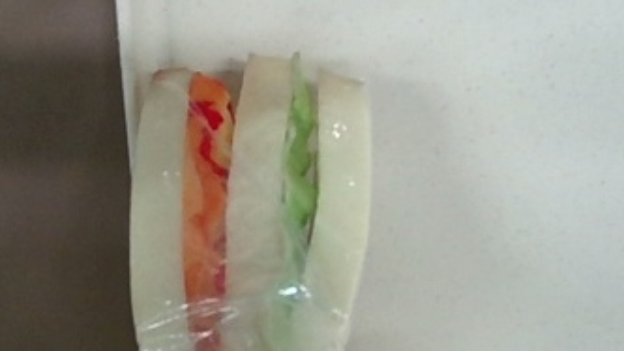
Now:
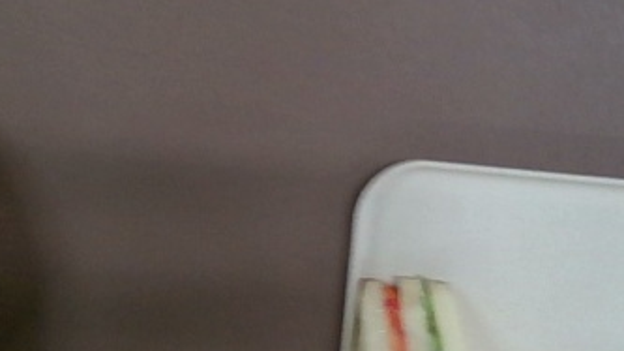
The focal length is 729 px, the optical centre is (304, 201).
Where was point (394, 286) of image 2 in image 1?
[222, 77]
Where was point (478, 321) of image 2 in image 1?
[396, 137]
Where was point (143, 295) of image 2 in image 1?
out of view
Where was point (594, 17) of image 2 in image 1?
out of view
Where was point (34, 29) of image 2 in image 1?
out of view
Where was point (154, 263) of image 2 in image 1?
out of view
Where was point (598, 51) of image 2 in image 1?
out of view
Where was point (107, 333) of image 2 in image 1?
out of view
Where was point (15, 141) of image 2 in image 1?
out of view
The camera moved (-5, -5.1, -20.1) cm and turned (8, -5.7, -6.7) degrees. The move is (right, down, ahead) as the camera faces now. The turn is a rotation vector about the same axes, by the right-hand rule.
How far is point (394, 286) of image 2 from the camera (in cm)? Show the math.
Match in image 1: (222, 77)
Lens distortion: small
Corrected for the turn = (222, 77) rotated by (-8, 5.7, 6.7) degrees = (304, 176)
Shift in y = 176 - 286 = -110 px
Pixels from centre = 176 - 201 = -25 px
Depth = (focal length * move down - pixels from centre * move ahead) / shift = (729 * (-5.1) - (-25) * (-20.1)) / (-110) = (-3717.9 - 502.5) / (-110) = -4220.4 / (-110) = 38.4 cm
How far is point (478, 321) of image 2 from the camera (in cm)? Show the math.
Match in image 1: (396, 137)
Lens distortion: small
Corrected for the turn = (396, 137) rotated by (-8, 5.7, 6.7) degrees = (472, 254)
Shift in y = 254 - 321 = -67 px
Pixels from centre = 254 - 201 = 53 px
Depth = (focal length * move down - pixels from centre * move ahead) / shift = (729 * (-5.1) - 53 * (-20.1)) / (-67) = (-3717.9 - (-1065.3)) / (-67) = -2652.6 / (-67) = 39.6 cm
